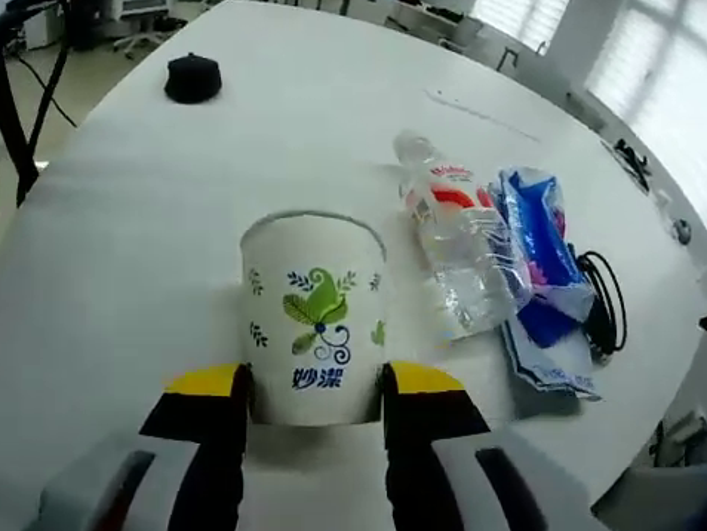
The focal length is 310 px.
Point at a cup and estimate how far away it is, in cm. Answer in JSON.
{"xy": [316, 316], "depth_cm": 10.1}
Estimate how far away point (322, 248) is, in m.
0.111
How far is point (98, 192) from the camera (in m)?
0.191
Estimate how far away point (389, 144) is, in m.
0.316
